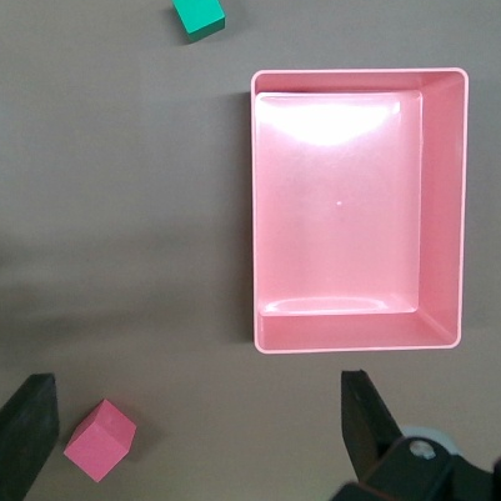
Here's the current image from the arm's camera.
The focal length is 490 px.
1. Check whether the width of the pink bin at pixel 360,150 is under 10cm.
No
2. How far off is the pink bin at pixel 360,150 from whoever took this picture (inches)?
25.1in
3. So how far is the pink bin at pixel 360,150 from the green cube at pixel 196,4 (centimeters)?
27.7cm
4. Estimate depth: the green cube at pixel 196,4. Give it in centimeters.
57.0cm
